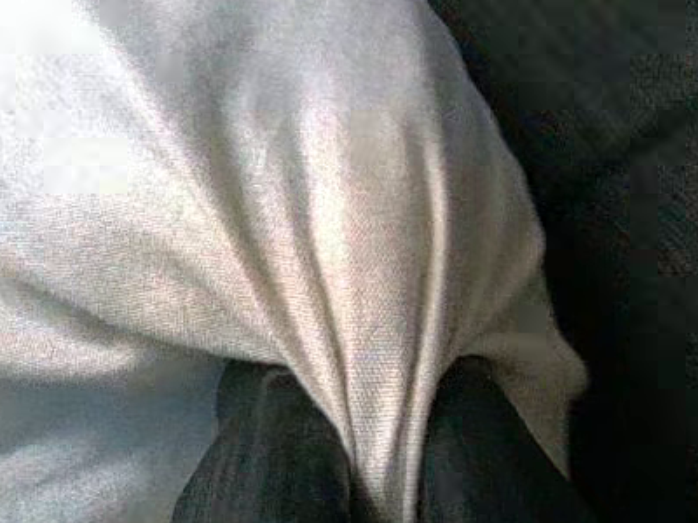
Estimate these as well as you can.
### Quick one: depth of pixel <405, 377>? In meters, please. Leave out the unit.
0.071

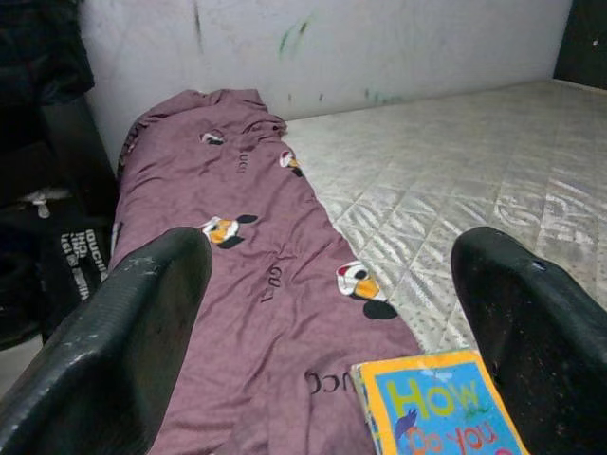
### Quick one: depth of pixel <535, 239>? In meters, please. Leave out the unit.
0.710

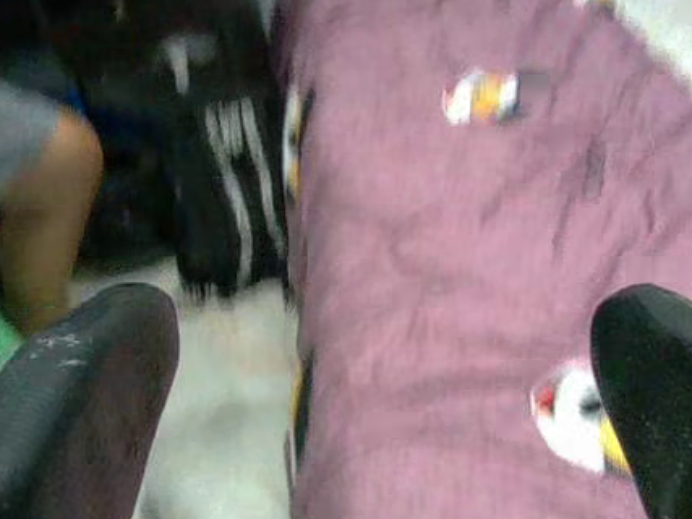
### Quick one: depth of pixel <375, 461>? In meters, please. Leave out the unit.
0.454

